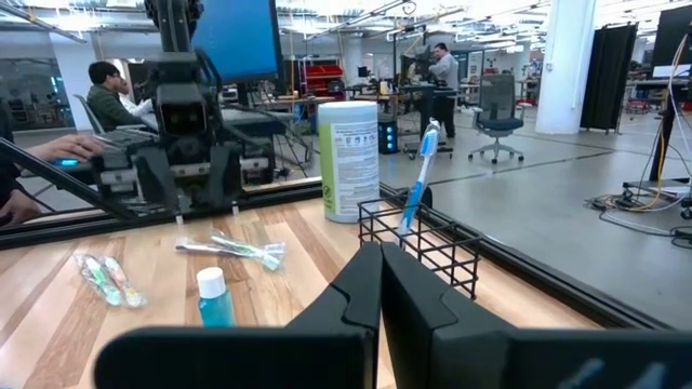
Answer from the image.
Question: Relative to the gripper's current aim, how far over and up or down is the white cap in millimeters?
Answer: 124 mm left, 116 mm down

